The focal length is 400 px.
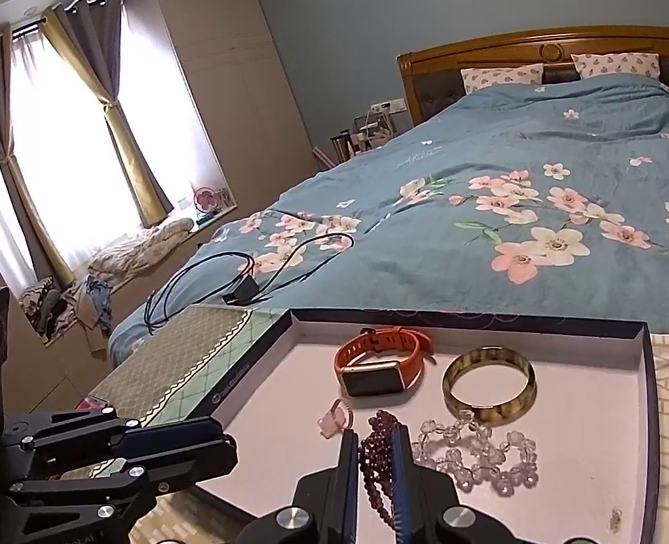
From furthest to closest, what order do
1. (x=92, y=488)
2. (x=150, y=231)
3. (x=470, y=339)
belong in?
(x=150, y=231) > (x=470, y=339) > (x=92, y=488)

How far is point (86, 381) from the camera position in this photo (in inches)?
71.35

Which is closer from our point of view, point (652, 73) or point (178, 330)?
point (178, 330)

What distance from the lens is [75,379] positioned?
1.765 metres

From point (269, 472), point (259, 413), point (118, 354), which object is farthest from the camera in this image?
point (118, 354)

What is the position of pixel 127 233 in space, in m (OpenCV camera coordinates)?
(-1.365, -0.305, 2.414)

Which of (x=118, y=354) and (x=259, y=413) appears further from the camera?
(x=118, y=354)

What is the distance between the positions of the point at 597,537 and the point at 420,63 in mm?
2451

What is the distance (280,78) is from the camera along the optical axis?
276.9 centimetres

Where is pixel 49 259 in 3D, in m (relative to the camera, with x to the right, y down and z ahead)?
(-1.671, -0.157, 1.937)

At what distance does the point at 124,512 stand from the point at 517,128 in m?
1.371

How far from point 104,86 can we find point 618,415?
9.399ft

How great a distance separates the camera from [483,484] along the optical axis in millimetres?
182

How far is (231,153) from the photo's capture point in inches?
99.12

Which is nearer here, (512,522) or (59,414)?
(512,522)

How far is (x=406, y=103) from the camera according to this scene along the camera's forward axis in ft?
7.645

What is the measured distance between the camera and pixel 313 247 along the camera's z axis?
91.2cm

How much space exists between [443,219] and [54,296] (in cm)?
204.9

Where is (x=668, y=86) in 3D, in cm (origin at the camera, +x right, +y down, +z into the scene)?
(148.0, -96.8, 124.5)

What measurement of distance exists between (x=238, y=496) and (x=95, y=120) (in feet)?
8.866

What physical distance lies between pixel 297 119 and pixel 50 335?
222.0 centimetres

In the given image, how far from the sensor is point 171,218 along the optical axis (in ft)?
8.273

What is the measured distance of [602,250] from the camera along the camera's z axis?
0.456 m
